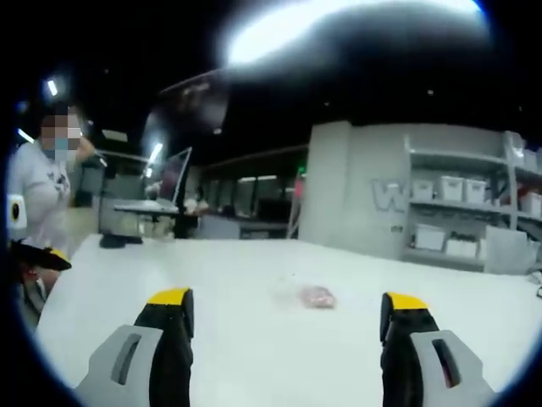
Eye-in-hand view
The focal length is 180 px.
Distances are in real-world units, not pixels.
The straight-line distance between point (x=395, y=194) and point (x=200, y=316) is 2.70 meters.
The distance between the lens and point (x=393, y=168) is 2.27 meters.
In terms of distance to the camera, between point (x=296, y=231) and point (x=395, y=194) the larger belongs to point (x=296, y=231).
